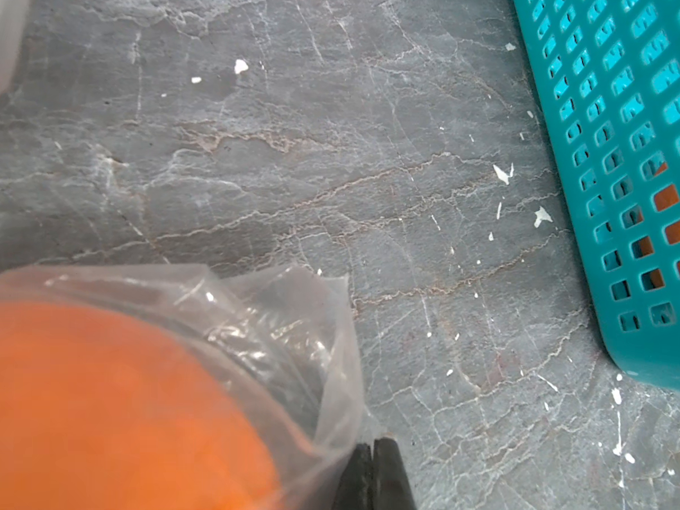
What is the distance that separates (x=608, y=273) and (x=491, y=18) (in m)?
0.133

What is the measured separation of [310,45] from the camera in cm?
14.8

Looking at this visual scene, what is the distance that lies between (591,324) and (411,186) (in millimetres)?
90

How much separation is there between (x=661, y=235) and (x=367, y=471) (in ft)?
0.371

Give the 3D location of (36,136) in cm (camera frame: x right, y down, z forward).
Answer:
(-8.2, -3.0, 11.1)

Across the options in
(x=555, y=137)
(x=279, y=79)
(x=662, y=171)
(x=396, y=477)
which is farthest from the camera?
(x=555, y=137)

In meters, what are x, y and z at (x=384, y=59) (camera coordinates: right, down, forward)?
(0.020, -0.077, 0.157)

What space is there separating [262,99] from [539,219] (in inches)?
4.68

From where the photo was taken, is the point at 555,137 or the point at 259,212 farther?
the point at 555,137

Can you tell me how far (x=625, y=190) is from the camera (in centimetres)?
12.5

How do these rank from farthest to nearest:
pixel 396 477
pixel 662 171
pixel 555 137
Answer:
pixel 555 137 → pixel 662 171 → pixel 396 477

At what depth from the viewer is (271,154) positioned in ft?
0.425

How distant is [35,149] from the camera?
110 mm

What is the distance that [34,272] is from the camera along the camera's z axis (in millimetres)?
101

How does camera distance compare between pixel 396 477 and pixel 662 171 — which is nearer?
pixel 396 477

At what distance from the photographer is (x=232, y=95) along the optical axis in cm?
13.2

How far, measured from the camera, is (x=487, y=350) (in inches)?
5.04

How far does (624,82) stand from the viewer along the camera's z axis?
12.4 centimetres

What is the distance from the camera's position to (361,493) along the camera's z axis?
0.076m

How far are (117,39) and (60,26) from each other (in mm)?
15

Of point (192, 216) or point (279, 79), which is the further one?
point (279, 79)

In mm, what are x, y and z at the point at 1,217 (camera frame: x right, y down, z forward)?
(-84, -9, 103)

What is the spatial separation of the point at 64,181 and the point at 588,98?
179mm
